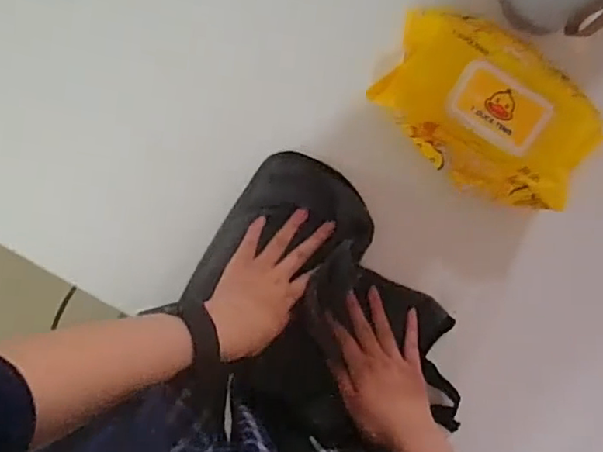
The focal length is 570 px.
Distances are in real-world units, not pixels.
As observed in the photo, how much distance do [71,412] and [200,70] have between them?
506mm

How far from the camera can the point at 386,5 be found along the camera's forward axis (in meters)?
0.698

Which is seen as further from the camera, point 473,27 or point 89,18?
point 89,18

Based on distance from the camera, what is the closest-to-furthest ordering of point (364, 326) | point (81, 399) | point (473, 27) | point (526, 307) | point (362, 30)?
point (81, 399), point (473, 27), point (364, 326), point (526, 307), point (362, 30)

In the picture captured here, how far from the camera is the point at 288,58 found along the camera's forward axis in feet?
2.425

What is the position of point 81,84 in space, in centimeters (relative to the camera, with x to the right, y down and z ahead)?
(-25.6, -16.6, 68.1)

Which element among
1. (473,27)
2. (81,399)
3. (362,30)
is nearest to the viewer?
(81,399)

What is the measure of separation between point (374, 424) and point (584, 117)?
347 mm

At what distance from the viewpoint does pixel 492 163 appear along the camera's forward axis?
545 millimetres

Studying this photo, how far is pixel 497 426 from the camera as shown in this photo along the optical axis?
0.675 metres

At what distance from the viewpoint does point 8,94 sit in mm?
634

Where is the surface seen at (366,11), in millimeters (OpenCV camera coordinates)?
(83, -271, 709)

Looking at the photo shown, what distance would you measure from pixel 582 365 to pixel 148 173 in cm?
55.5

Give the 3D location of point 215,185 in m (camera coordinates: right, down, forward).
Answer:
(-0.112, -0.054, 0.766)

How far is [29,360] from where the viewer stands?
0.313m

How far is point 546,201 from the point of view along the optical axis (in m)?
0.542

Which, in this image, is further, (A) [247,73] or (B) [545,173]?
(A) [247,73]

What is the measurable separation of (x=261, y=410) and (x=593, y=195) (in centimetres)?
38.8

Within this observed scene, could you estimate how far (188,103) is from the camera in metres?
0.738

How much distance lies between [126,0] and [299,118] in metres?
0.249

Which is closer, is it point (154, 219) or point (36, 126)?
point (36, 126)

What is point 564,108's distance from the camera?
1.712 ft

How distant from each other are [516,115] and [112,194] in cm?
48.2
